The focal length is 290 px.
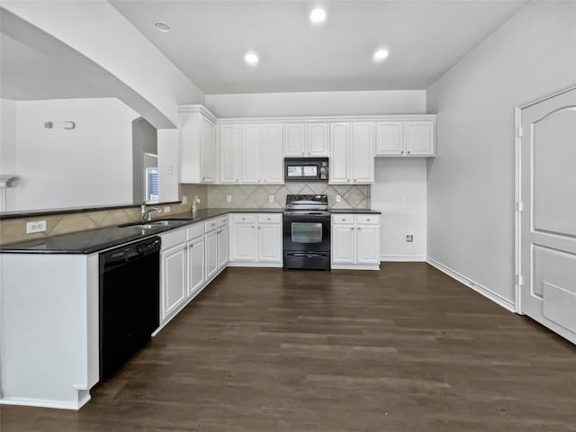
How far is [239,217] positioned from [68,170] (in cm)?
335

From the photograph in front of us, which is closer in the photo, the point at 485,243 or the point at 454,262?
the point at 485,243

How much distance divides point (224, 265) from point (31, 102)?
488 cm

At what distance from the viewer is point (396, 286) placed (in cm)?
372

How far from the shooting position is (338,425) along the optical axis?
147 centimetres

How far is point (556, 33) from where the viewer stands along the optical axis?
93.0 inches

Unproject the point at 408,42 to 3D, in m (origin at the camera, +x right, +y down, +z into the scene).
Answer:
(1.41, -2.03, 3.35)

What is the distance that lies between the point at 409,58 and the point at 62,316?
14.6 feet

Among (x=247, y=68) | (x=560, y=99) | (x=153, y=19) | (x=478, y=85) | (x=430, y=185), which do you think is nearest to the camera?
(x=560, y=99)

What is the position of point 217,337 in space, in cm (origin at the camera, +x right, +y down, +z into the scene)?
(-59, 102, 240)

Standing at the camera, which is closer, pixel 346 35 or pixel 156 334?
pixel 156 334

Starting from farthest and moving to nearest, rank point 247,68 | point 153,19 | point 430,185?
point 430,185 → point 247,68 → point 153,19

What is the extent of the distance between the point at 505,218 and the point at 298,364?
2.64 metres

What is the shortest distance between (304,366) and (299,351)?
20 centimetres

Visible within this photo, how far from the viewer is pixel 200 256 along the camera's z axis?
11.1 ft

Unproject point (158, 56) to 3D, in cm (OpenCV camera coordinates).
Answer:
(-162, -201, 360)

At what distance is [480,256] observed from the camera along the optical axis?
11.4 ft

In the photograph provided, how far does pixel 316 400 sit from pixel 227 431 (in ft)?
1.69

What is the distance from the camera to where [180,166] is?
4246 millimetres

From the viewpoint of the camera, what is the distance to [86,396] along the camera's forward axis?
1672mm

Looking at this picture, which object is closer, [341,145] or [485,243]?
[485,243]

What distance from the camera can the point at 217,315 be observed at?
2.83 m

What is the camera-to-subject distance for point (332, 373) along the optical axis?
1.91m
